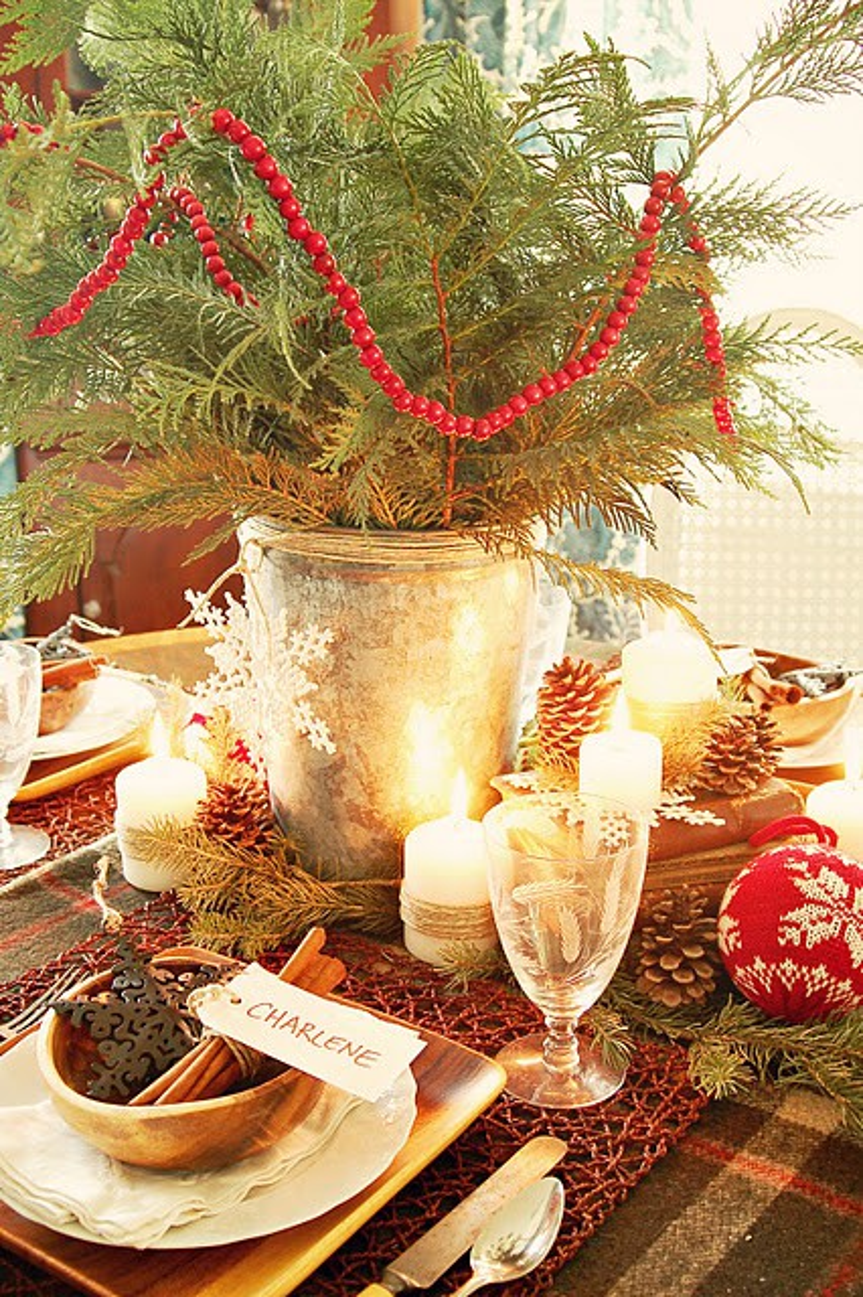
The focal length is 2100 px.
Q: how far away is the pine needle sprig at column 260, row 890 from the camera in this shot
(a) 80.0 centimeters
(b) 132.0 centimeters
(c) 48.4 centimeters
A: b
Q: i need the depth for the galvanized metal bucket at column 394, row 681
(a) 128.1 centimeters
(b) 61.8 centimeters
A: a
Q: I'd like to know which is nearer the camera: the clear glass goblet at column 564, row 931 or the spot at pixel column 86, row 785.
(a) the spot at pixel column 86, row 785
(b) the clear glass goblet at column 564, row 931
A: b
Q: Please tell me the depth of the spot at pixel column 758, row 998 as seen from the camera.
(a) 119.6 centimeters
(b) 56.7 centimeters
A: a
